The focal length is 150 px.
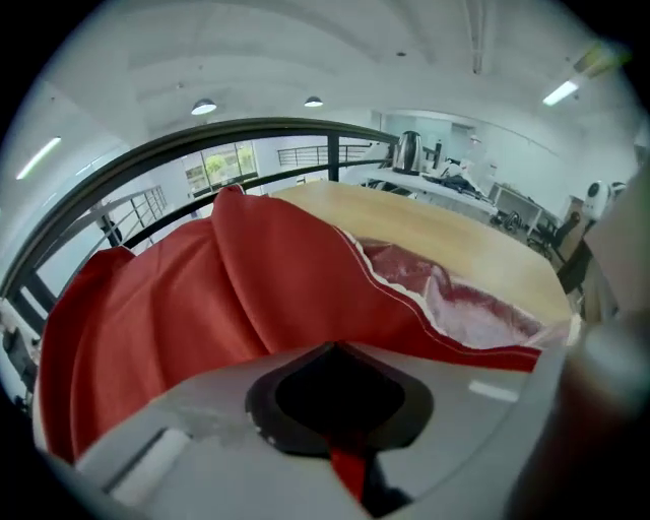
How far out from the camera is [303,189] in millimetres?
480

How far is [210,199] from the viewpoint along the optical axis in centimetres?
43.2

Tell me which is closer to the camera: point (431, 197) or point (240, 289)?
point (240, 289)

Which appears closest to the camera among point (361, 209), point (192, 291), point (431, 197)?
point (192, 291)

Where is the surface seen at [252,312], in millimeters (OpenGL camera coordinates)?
(-72, -43, -129)

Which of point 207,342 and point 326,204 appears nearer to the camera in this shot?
point 207,342

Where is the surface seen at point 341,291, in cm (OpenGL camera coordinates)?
(1.0, -2.4, -13.9)

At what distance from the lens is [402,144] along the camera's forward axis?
60.3 centimetres

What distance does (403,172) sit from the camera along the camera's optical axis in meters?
0.673

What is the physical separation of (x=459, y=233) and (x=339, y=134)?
0.817 metres

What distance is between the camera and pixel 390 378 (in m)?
0.061

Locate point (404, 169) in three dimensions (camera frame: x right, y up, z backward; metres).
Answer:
(0.374, 0.490, -0.657)

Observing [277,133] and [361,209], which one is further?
[277,133]

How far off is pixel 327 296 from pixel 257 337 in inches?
2.94

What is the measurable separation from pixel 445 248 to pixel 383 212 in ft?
0.498

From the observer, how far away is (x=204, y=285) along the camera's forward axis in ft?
0.489

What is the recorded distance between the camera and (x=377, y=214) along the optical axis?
306mm

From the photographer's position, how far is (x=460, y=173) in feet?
1.867

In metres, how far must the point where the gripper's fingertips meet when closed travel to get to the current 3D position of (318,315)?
0.029

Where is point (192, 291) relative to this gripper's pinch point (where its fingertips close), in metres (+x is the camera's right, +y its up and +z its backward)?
(-0.174, 0.022, -0.037)

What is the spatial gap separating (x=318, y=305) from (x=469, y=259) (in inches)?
9.32

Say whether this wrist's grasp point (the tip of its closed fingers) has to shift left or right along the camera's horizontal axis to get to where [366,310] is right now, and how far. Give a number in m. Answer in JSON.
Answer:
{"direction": "right", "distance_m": 0.023}

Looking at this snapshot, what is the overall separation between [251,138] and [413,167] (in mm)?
741

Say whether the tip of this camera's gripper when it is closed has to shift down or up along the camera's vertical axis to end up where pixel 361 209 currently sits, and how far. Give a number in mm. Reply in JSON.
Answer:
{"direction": "up", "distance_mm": 179}

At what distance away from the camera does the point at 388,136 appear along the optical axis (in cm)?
101.1

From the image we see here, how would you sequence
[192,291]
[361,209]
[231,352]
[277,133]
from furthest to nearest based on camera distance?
[277,133], [361,209], [192,291], [231,352]

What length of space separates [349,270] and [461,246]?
0.220 meters
